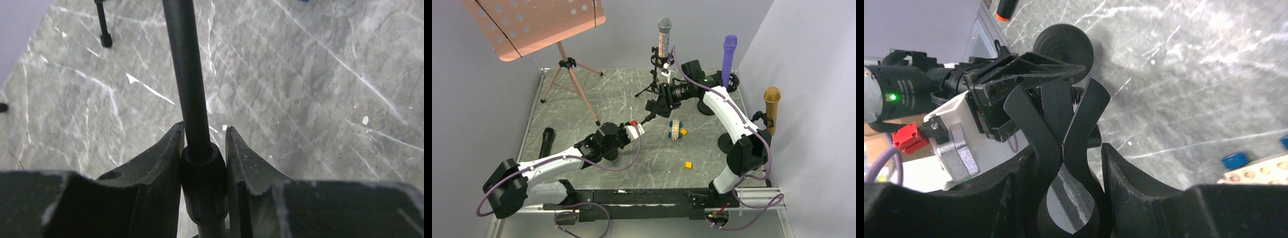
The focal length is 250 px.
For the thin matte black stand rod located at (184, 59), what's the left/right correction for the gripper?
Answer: 0.007 meters to the left, more or less.
